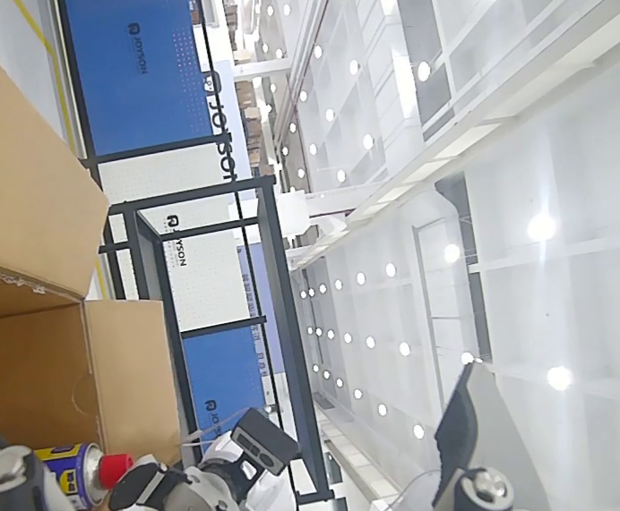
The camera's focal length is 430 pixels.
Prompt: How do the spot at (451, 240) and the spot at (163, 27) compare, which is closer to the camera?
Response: The spot at (163, 27).

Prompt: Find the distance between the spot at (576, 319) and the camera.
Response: 4.09 metres.

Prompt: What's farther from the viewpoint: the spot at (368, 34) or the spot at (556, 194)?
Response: The spot at (368, 34).

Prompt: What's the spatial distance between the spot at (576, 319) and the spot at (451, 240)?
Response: 1.58 metres.

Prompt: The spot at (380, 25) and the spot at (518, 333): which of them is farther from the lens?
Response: The spot at (380, 25).

